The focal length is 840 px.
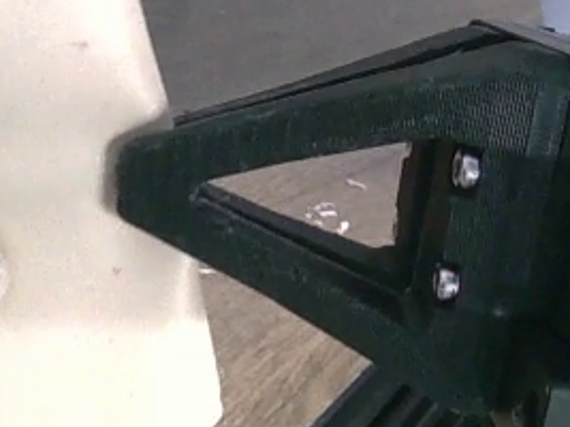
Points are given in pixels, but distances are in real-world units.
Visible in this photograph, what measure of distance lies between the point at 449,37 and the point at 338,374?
20.5cm

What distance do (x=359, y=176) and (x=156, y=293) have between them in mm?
225

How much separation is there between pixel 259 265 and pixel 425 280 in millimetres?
31

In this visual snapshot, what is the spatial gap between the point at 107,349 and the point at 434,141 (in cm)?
7.7

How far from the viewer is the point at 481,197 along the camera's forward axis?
0.141 meters

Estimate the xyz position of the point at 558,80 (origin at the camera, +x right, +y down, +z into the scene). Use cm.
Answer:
(4.4, -2.1, 13.3)

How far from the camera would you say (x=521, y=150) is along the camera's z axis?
0.136 meters

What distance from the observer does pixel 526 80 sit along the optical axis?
0.438 feet

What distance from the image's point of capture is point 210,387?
0.179 meters

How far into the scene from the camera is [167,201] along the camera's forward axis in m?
0.155

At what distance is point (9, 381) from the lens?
0.165 m

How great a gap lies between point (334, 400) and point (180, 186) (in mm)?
211

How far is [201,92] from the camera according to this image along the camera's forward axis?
0.970 feet

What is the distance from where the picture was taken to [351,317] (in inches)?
6.07

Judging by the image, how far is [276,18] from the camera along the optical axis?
33.9cm

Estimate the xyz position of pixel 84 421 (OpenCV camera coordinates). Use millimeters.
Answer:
(-41, 43, 172)

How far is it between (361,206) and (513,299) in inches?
9.29

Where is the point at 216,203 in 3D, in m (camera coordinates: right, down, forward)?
(-0.013, -0.002, 0.159)
